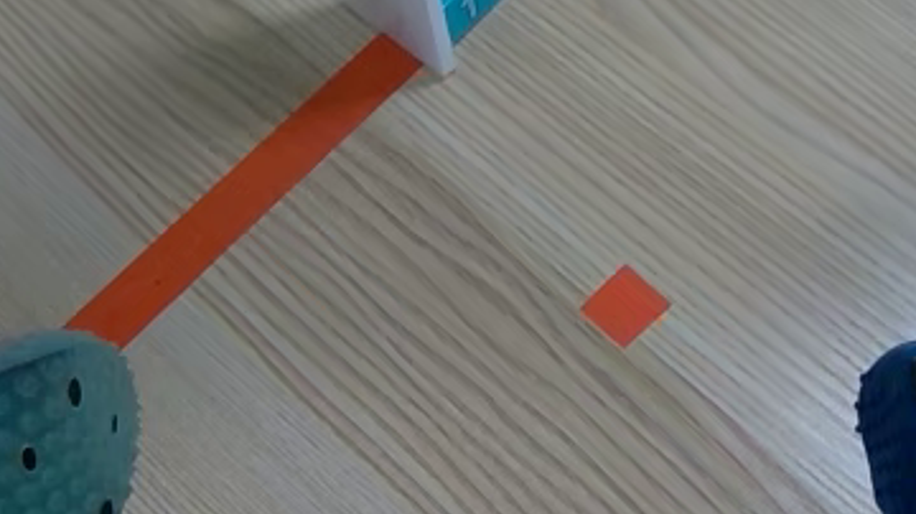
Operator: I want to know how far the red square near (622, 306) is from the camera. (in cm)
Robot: The depth is 30.0 cm.
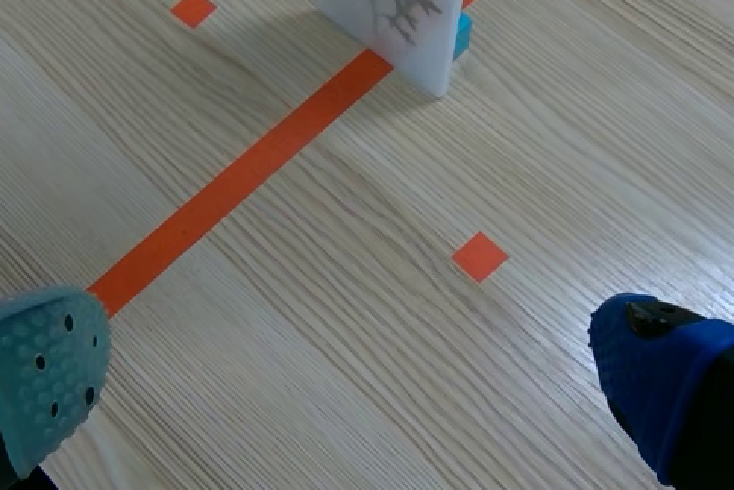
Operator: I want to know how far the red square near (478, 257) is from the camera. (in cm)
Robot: The depth is 28.6 cm.
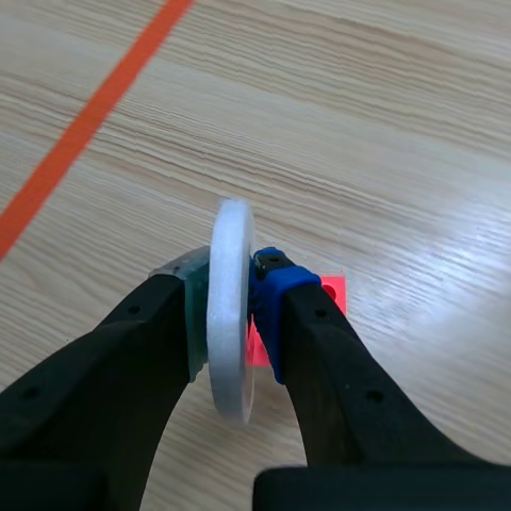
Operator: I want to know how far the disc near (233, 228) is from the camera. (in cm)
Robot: The depth is 9.8 cm.
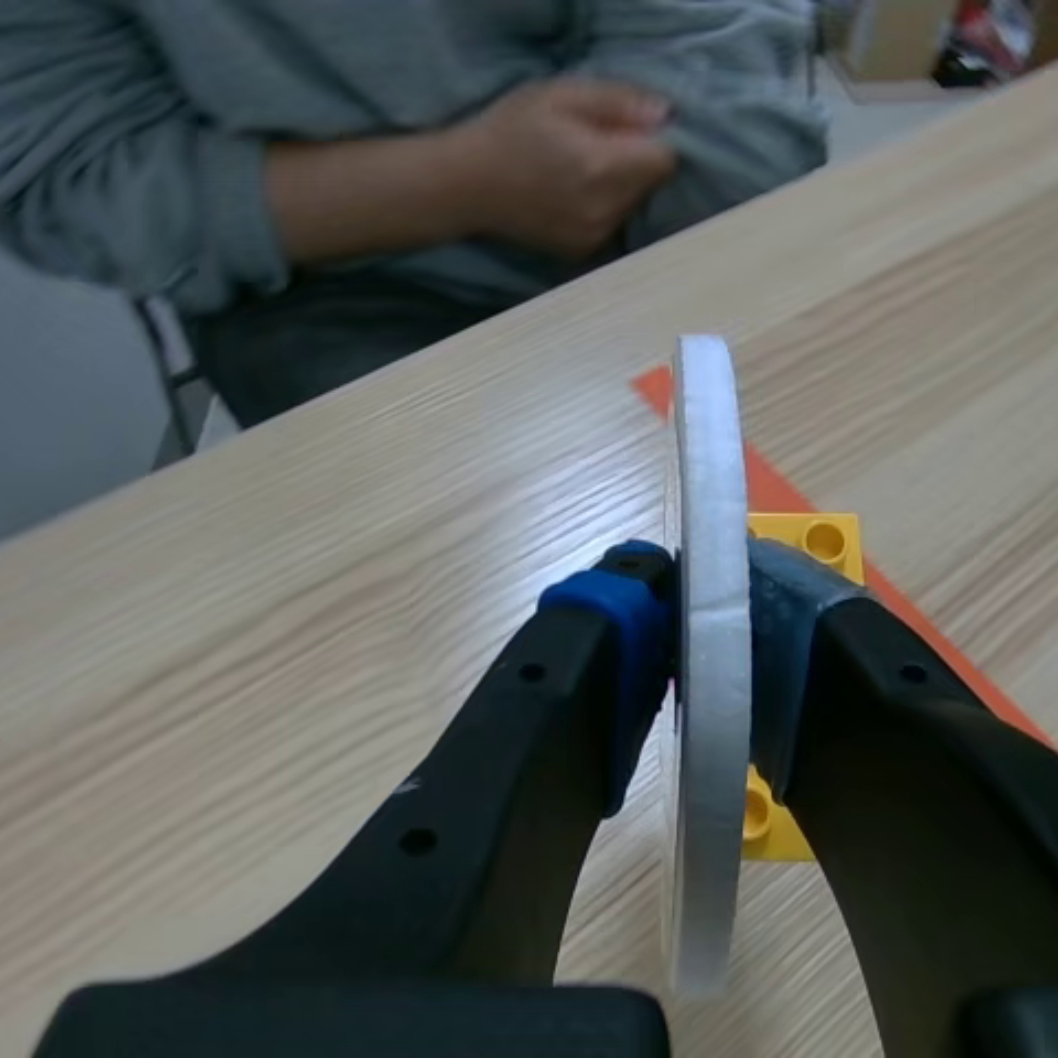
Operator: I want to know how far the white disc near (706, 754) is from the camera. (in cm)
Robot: The depth is 11.8 cm.
